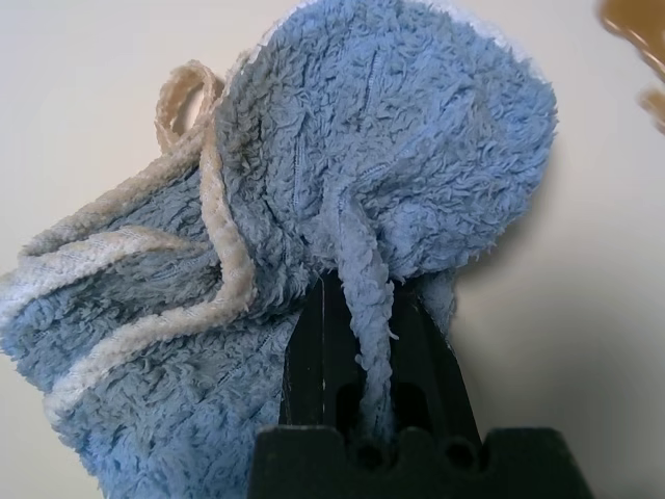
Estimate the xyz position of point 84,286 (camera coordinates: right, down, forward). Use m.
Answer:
(-0.061, 0.009, 0.102)

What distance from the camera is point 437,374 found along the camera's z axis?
0.265ft

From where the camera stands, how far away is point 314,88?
4.52 inches

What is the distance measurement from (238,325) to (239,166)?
45mm

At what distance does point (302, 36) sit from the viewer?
0.113 metres

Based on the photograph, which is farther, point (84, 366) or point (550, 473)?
point (84, 366)

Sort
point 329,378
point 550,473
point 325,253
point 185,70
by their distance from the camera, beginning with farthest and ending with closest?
point 185,70
point 325,253
point 329,378
point 550,473

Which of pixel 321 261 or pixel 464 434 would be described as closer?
pixel 464 434

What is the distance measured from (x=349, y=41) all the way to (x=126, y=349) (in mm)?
102

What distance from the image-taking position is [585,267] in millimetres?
128

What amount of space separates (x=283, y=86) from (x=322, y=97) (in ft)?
0.038

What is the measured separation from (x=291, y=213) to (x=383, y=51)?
5.2cm

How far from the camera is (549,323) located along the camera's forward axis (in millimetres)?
127

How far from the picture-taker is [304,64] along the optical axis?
114mm

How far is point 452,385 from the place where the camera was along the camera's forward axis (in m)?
0.079

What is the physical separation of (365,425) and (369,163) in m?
0.063

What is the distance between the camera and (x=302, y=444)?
6.2 cm

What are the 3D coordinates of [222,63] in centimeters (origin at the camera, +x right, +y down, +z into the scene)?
(-4.3, -7.6, 16.8)

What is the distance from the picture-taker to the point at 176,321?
105 millimetres

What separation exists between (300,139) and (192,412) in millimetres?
78

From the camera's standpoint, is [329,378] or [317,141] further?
[317,141]

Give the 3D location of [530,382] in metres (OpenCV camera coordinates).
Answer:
(0.063, 0.041, 0.126)

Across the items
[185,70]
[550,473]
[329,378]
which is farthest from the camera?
[185,70]
